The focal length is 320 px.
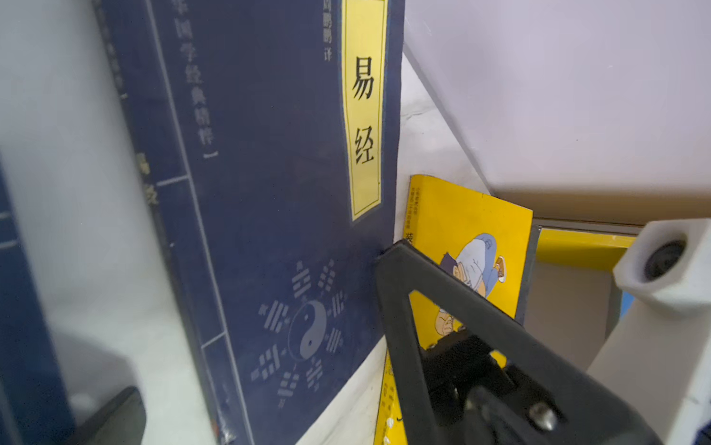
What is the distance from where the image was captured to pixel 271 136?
109mm

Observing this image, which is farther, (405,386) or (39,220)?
(405,386)

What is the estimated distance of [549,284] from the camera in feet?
2.063

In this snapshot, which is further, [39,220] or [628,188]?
[628,188]

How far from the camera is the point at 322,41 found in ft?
0.400

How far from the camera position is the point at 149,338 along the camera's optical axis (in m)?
0.090

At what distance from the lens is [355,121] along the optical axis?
148 millimetres

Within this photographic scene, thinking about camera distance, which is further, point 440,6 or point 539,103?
point 539,103

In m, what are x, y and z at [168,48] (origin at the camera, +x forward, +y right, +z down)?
(0.078, -0.049, -0.042)

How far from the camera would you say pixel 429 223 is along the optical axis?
235 mm

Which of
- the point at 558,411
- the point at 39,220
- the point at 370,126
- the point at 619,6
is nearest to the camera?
the point at 39,220

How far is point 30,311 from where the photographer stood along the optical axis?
61mm

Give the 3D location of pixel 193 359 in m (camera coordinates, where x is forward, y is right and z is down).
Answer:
(0.103, -0.056, 0.044)

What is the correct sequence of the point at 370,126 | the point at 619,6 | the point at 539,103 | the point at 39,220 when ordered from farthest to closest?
the point at 539,103
the point at 619,6
the point at 370,126
the point at 39,220

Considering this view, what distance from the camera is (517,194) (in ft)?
1.745

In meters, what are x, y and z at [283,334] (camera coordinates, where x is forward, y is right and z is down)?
(0.131, -0.030, 0.044)

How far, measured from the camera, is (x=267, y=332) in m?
0.122

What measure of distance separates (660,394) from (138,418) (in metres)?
0.169

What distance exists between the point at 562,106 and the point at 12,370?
0.372 m

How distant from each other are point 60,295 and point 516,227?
0.315 m

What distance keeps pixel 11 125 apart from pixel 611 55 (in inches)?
12.47

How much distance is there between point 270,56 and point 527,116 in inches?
11.69

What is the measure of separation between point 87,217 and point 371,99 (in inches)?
4.88
